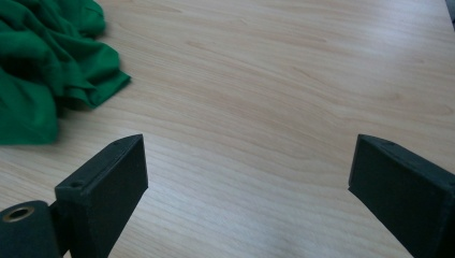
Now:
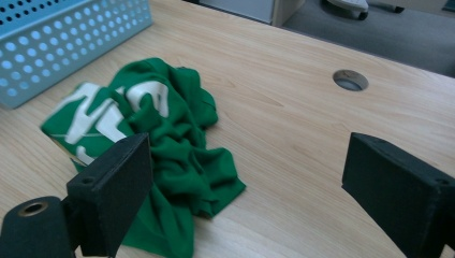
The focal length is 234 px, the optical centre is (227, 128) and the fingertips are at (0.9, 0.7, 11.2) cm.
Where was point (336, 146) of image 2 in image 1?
[231, 37]
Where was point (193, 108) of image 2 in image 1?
[68, 9]
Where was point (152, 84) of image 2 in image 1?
out of view
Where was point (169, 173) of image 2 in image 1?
out of view
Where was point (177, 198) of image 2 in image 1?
[25, 73]
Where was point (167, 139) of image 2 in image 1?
out of view
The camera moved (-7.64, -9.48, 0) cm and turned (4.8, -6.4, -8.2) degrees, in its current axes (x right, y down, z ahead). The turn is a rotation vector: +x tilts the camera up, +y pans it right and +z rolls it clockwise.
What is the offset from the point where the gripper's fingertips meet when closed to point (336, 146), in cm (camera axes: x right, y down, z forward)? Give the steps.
Same point in image 1: (231, 37)
Lens distortion: small
Without the rotation = (231, 37) rotated by (-4.8, 6.4, 8.2) degrees = (268, 61)
Shift in y = 61 − 146 = -85 px
Pixels from centre = 61 − 128 = -67 px
Depth = (focal length × move down − pixels from centre × move ahead) ÷ shift = (234 × (-9.48) − (-67) × 0) ÷ (-85) = (-2218.32 − 0) ÷ (-85) = -2218.32 ÷ (-85) = 26.1 cm
Right of the camera = (x − centre x) × depth ÷ focal length = (336 − 227) × 26.1 ÷ 234 = 12.2 cm
Down from the camera = (y − centre y) × depth ÷ focal length = (146 − 128) × 26.1 ÷ 234 = 2.0 cm
Offset = (right, down, depth) − fingertips = (12.2, 2.0, 26.1) − (0.9, 0.7, 11.2) = (11.3, 1.3, 14.9) cm
Would closing now pinch that exact spot? no
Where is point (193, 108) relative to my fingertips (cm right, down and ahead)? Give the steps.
Same point in image 1: (68, 9)
Lens distortion: small
Without the rotation = (68, 9) rotated by (-4.8, 6.4, 8.2) degrees = (124, 22)
Shift in y = 22 − 108 = -86 px
Pixels from centre = 22 − 128 = -106 px
Depth = (focal length × move down − pixels from centre × move ahead) ÷ shift = (234 × (-9.48) − (-106) × 0) ÷ (-86) = (-2218.32 − 0) ÷ (-86) = -2218.32 ÷ (-86) = 25.8 cm
Right of the camera = (x − centre x) × depth ÷ focal length = (193 − 227) × 25.8 ÷ 234 = -3.7 cm
Down from the camera = (y − centre y) × depth ÷ focal length = (108 − 128) × 25.8 ÷ 234 = -2.2 cm
Offset = (right, down, depth) − fingertips = (-3.7, -2.2, 25.8) − (0.9, 0.7, 11.2) = (-4.6, -2.9, 14.6) cm
Would closing now pinch that exact spot? no
